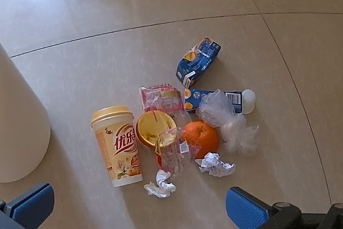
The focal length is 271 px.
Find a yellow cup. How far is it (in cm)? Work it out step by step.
Location: (118, 145)
Endpoints: (108, 107), (127, 184)
Size in pixels = √((127 − 108)² + (184 − 107)²) = 79 px
Actual size ≈ 14.4 cm
Depth = focal length × actual size / size in pixels = 271 × 14.4 / 79 = 49.4 cm
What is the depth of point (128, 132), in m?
0.486
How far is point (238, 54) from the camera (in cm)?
60.5
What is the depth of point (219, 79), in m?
0.582
